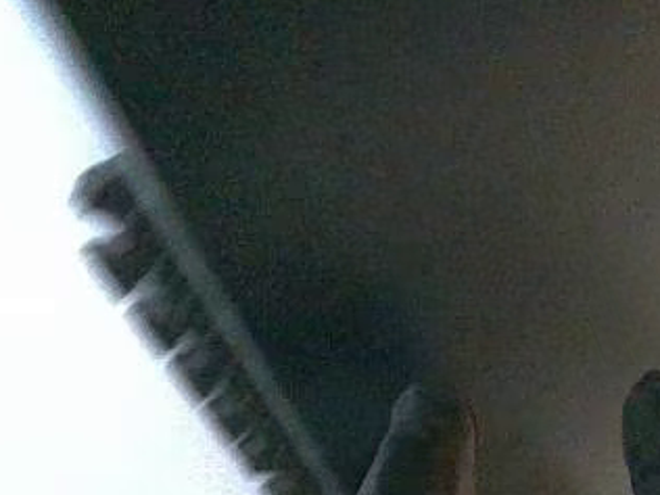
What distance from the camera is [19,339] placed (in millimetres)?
435

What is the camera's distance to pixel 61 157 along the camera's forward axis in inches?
15.31

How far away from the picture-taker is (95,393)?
477 mm

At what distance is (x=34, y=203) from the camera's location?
0.396 metres

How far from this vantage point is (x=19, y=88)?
364mm

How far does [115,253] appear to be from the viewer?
0.421 m
